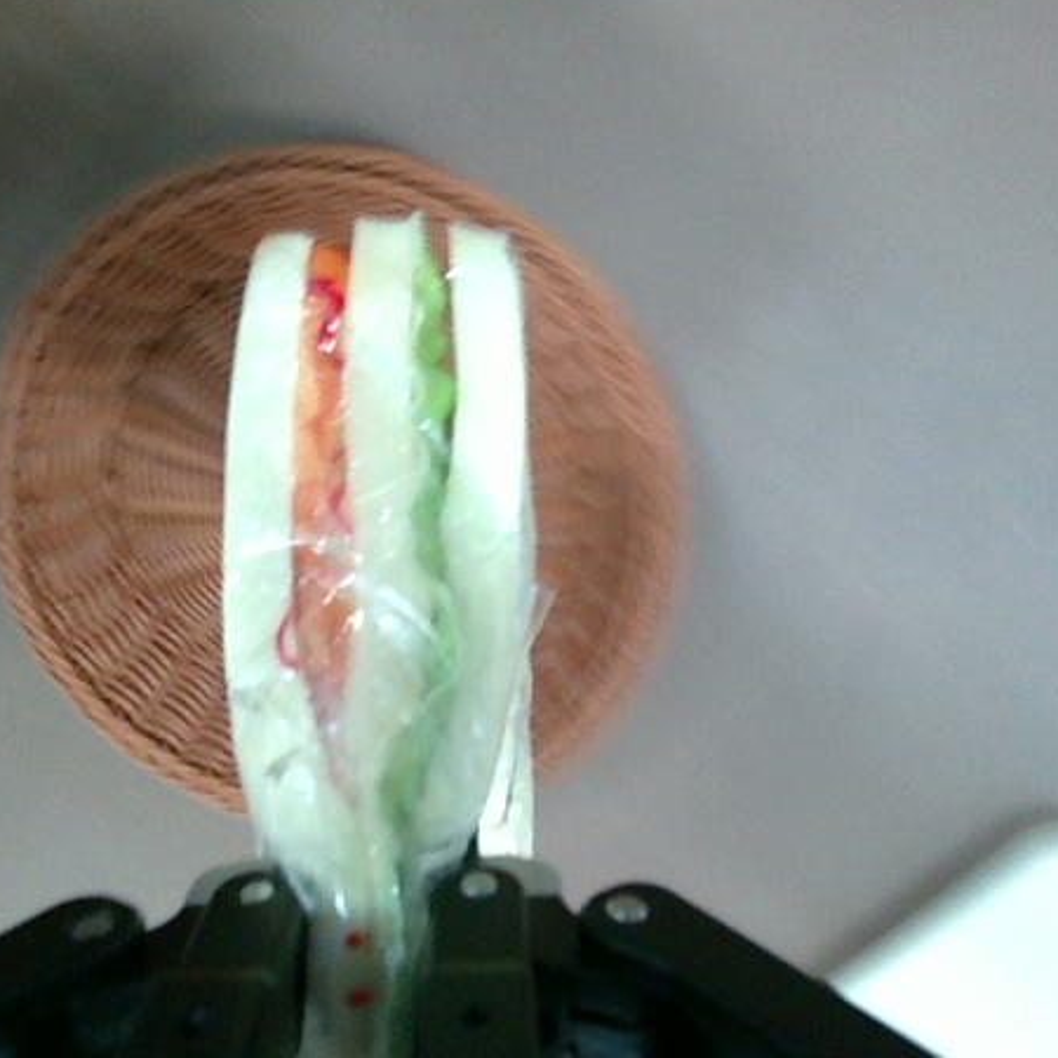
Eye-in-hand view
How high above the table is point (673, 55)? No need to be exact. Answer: Measured up from the table, point (673, 55) is at 0 cm.
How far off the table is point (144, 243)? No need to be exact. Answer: Relative to the table, the height of point (144, 243) is 5 cm.
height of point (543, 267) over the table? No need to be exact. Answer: Point (543, 267) is 6 cm above the table.
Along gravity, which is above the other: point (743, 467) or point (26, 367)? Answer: Of point (743, 467) and point (26, 367), point (26, 367) is higher.
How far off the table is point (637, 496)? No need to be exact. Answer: Relative to the table, the height of point (637, 496) is 5 cm.
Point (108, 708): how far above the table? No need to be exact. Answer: Relative to the table, the height of point (108, 708) is 5 cm.
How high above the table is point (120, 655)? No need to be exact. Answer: Relative to the table, the height of point (120, 655) is 4 cm.
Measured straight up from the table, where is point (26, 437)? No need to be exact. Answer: Point (26, 437) is 5 cm above the table.
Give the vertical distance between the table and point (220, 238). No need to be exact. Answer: Point (220, 238) is 3 cm above the table.
